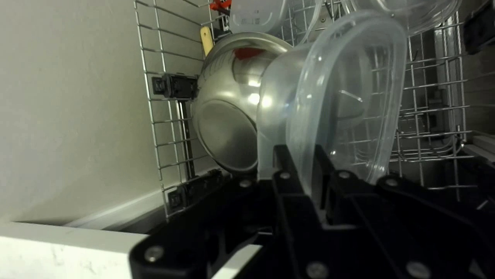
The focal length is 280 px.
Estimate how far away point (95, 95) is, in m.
0.524
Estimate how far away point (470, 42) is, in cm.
41.8
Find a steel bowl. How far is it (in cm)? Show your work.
Location: (239, 58)
Opposite edges: (216, 161), (253, 33)
Span in pixels = sqrt((253 - 216)**2 + (161 - 33)**2) = 133 px
Real span ~ 21.5 cm
Depth = focal length * real span / span in pixels = 280 * 21.5 / 133 = 45.3 cm
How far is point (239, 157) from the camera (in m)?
0.452
